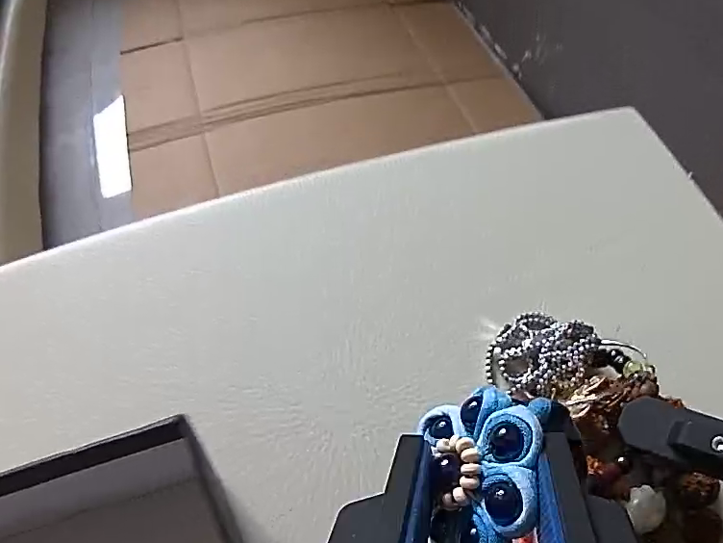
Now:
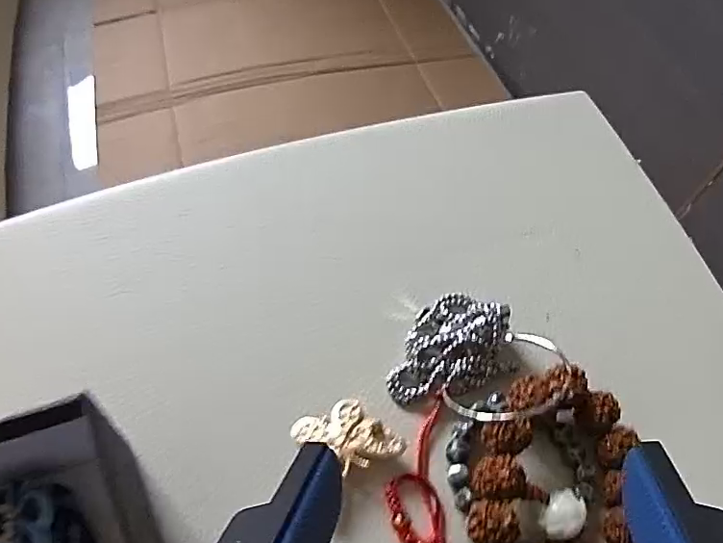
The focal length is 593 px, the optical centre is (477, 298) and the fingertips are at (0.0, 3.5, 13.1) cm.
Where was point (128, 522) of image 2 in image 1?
[229, 538]
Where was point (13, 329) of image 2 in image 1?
[80, 355]
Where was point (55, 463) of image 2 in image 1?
[144, 487]
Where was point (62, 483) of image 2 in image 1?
[147, 507]
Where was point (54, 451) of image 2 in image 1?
[145, 474]
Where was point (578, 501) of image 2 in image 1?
[659, 500]
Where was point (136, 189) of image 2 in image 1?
[192, 214]
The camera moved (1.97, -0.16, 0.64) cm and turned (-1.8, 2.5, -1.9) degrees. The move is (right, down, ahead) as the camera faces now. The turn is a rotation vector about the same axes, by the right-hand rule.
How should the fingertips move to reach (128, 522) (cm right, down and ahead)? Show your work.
Same point in image 1: (229, 538)
Lens distortion: too large to triangulate
Depth ≈ 13.2 cm
Right of the camera ≈ -9.5 cm
Down from the camera ≈ 6.0 cm
From the fingertips = (right, down, depth) − fingertips = (-9.5, 6.0, 13.2) − (0.0, 3.5, 13.1) = (-9.5, 2.5, 0.1) cm
Would the fingertips close on that exact spot? no
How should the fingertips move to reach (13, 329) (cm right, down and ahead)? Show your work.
Same point in image 1: (80, 355)
Lens distortion: too large to triangulate
Depth ≈ 18.8 cm
Right of the camera ≈ -19.0 cm
Down from the camera ≈ 1.3 cm
From the fingertips = (right, down, depth) − fingertips = (-19.0, 1.3, 18.8) − (0.0, 3.5, 13.1) = (-19.0, -2.2, 5.7) cm
Would the fingertips close on that exact spot? no
